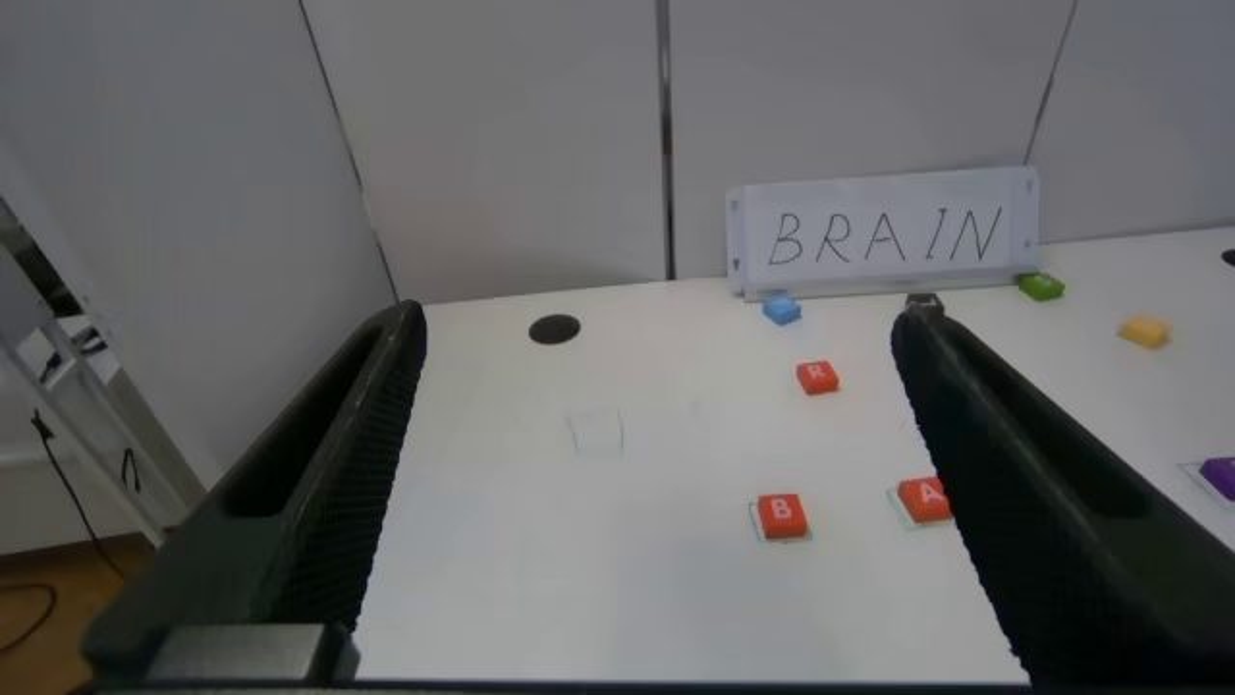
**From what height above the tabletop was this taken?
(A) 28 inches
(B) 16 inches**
B

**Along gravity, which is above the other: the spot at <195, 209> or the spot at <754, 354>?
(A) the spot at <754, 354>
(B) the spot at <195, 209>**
B

